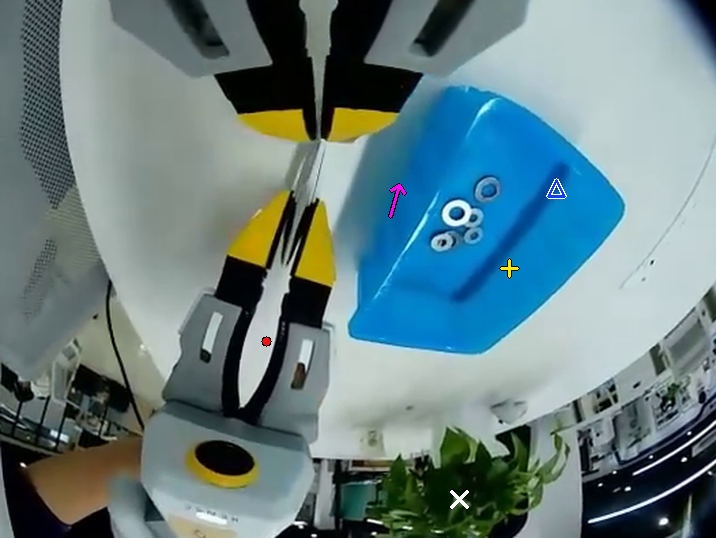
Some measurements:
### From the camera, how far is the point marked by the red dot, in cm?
31cm

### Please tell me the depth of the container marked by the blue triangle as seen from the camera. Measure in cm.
16cm

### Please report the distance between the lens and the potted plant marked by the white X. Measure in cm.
30cm

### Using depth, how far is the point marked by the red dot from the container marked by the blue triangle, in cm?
32cm

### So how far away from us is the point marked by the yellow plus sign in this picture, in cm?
20cm

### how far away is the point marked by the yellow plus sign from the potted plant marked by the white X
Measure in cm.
35cm

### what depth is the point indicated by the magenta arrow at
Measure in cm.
17cm

